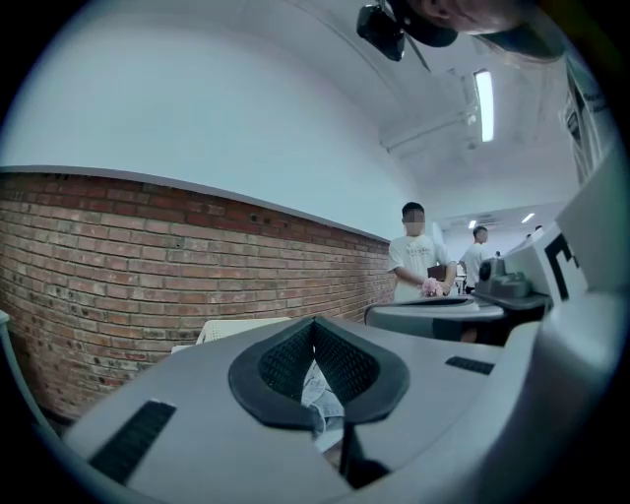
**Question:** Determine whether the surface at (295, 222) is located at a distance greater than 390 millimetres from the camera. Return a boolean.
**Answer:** True

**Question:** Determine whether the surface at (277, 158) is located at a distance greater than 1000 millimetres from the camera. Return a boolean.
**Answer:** False

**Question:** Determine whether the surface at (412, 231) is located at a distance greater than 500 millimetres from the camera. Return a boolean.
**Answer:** True

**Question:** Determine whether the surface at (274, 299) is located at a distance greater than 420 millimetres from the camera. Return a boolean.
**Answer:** True

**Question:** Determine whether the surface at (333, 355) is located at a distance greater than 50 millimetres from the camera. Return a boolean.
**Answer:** True

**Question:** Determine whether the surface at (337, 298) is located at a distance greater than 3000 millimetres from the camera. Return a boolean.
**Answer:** False

